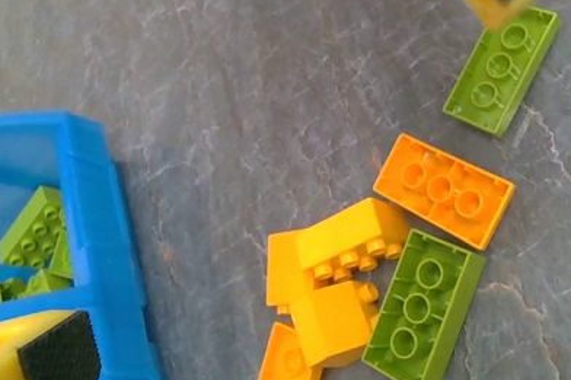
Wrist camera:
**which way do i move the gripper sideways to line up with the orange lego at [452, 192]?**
Right

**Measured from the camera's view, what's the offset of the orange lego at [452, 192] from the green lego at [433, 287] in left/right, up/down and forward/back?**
0.4in right, 1.6in up, 0.3in forward

